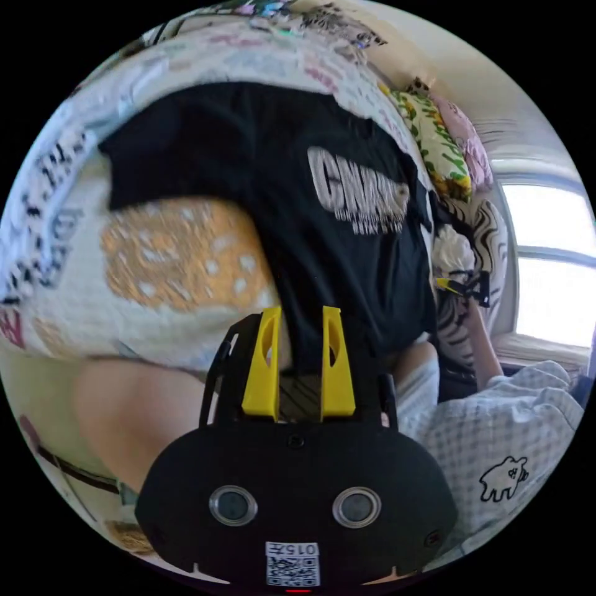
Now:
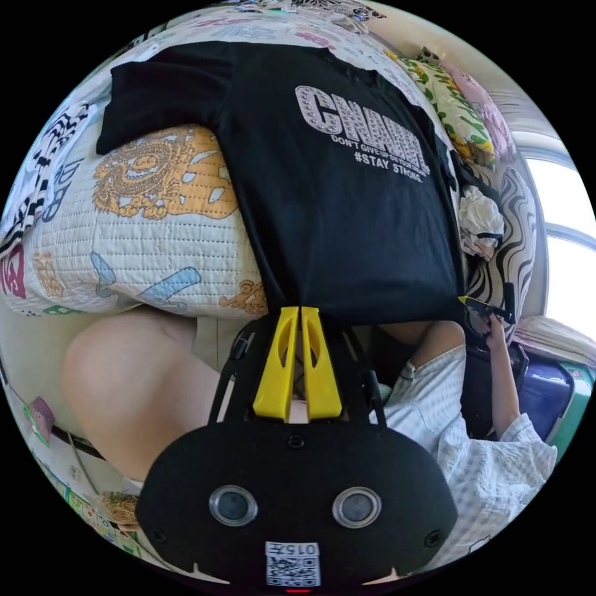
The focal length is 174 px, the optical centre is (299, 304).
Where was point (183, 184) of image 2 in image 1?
[208, 275]
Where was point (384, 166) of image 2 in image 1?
[375, 231]
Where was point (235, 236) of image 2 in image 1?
hidden
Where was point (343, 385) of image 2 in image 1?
on the gripper
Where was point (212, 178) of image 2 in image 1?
[235, 270]
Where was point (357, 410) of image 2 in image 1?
on the gripper
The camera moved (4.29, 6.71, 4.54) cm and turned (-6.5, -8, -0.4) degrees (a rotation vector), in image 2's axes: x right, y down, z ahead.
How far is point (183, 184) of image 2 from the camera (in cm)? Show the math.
Same point in image 1: (208, 275)
Lens distortion: too large to triangulate
Depth: about 11.9 cm
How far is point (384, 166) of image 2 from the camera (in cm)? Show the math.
Same point in image 1: (375, 231)
Lens distortion: too large to triangulate
Depth: about 21.2 cm
